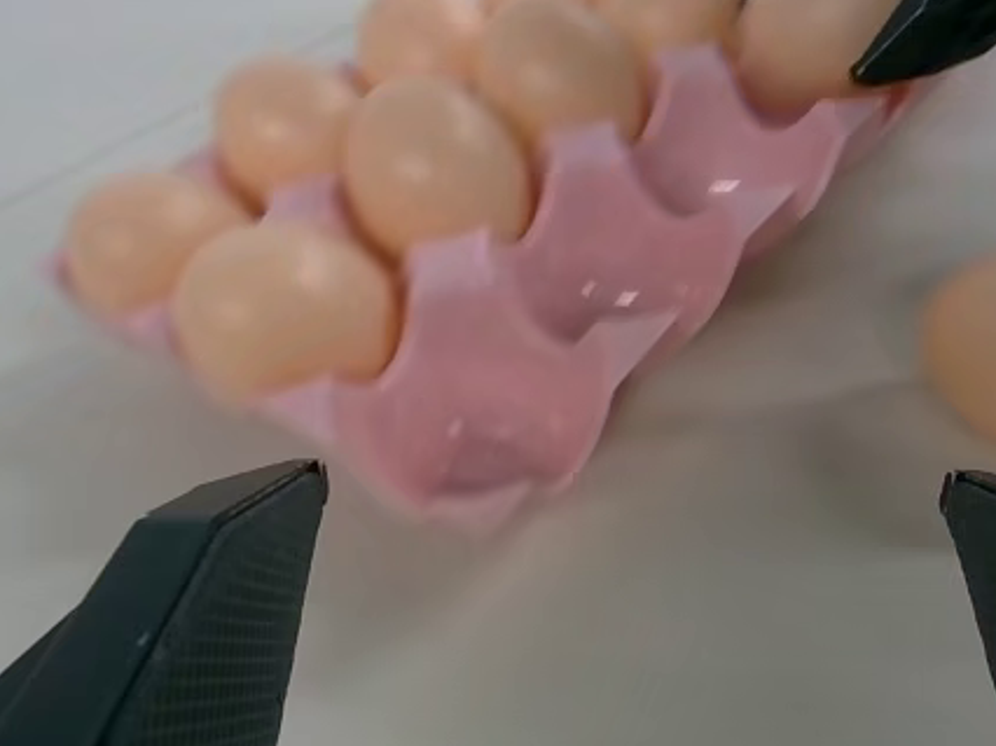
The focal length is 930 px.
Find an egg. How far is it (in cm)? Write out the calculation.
Location: (139, 225)
Edge pixels: (73, 293), (197, 183)
Apparent size = √((197 − 73)² + (293 − 183)²) = 166 px
True size ≈ 3.3 cm
Distance from the camera = focal length × true size / apparent size = 930 × 3.3 / 166 = 18.5 cm
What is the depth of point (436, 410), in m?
0.174
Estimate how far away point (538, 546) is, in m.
0.190
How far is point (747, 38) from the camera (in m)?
0.214
